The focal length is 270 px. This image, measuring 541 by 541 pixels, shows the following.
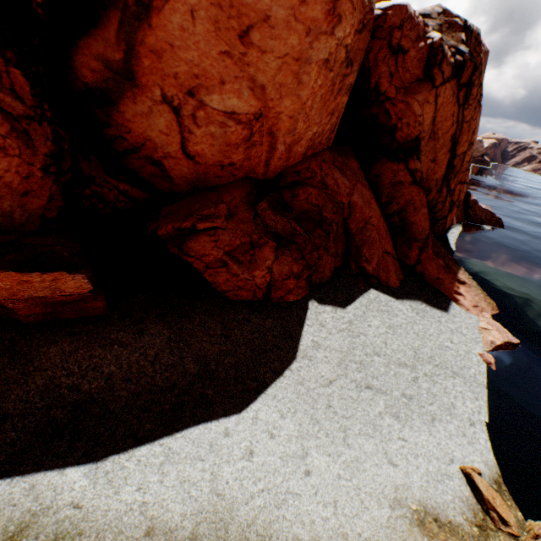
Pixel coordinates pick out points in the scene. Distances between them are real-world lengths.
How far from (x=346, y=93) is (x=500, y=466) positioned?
16.4 meters

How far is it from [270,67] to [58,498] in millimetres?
14778

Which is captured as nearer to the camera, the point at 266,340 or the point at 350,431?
the point at 350,431

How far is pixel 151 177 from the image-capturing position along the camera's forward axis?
42.6ft

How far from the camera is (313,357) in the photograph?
30.7ft

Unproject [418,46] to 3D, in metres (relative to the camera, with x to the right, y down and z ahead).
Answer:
(8.69, -13.15, 15.84)

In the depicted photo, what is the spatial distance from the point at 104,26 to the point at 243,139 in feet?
20.7

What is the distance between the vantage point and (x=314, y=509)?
621cm

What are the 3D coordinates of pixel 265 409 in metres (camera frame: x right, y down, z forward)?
(-0.13, 4.01, 7.81)

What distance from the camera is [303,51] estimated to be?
36.8 ft

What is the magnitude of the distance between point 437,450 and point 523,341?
10.8m

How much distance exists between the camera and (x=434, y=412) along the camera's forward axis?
9484 millimetres

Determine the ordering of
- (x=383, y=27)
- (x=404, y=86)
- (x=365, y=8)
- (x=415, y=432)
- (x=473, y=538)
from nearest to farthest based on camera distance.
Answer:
1. (x=473, y=538)
2. (x=415, y=432)
3. (x=365, y=8)
4. (x=383, y=27)
5. (x=404, y=86)

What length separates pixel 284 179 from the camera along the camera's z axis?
1328cm

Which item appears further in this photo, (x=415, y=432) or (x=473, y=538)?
(x=415, y=432)

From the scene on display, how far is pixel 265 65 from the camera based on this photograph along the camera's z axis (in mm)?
11023

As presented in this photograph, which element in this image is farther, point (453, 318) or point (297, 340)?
point (453, 318)

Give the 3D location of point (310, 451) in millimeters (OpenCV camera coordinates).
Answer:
(1071, 4836, 7215)

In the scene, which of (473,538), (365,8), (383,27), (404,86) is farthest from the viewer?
(404,86)

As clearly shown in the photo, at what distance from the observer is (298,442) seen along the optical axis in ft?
24.0

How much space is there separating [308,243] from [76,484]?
386 inches

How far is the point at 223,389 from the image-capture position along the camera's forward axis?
798 centimetres

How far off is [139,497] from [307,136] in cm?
1420
